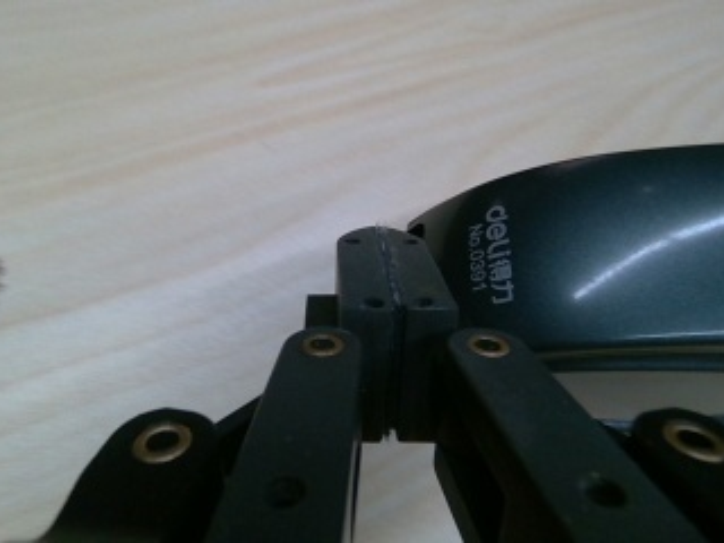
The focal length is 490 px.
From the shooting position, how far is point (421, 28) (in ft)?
0.64

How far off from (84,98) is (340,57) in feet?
0.28

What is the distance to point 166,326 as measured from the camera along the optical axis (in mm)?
122

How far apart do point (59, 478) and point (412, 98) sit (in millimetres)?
154

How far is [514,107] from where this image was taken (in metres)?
0.18

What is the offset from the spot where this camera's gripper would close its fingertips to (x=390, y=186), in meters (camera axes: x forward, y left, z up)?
(0.045, -0.003, 0.029)

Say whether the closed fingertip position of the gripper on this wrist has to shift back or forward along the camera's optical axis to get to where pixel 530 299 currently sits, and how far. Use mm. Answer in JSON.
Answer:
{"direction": "back", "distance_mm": 24}

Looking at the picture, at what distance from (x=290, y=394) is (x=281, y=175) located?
9.9cm

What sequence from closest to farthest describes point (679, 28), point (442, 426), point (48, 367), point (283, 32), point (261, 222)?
point (442, 426)
point (48, 367)
point (261, 222)
point (283, 32)
point (679, 28)

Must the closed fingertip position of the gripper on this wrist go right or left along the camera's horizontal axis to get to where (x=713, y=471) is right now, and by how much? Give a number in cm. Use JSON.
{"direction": "right", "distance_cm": 3.3}

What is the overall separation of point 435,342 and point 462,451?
17mm

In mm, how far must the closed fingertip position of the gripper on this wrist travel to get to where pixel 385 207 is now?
46

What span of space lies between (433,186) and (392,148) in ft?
0.06

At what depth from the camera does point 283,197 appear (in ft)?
0.48

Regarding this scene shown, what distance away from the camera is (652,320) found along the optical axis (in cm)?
8.3

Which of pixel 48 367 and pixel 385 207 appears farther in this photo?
pixel 385 207

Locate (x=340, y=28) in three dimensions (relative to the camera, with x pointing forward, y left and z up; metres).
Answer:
(0.185, 0.008, 0.092)

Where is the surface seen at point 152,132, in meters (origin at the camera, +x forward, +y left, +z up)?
(0.147, 0.064, 0.042)

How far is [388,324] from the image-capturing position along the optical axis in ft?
0.26

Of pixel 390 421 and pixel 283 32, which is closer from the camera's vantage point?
pixel 390 421

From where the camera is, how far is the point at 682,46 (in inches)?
8.94

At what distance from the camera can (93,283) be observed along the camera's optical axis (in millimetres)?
123

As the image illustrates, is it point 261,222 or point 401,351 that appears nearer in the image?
point 401,351

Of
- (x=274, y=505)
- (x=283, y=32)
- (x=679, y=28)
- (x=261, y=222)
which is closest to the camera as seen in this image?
(x=274, y=505)

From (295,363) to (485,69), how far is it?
0.16 metres

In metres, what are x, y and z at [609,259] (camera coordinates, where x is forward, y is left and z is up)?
(0.086, -0.043, 0.002)

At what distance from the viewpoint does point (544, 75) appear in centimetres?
19.7
